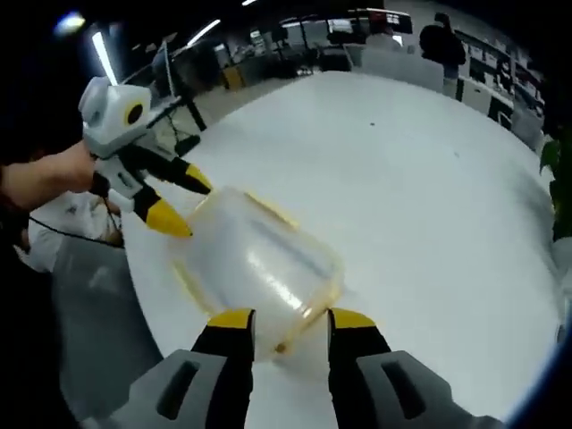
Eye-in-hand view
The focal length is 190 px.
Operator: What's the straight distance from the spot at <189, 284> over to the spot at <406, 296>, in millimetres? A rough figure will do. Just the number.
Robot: 279
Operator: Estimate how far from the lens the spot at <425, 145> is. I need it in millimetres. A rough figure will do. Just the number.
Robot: 306
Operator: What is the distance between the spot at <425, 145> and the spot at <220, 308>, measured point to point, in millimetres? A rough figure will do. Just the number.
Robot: 478
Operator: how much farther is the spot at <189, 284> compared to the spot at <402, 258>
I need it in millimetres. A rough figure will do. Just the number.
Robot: 36
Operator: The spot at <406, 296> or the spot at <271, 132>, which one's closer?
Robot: spot at <406, 296>
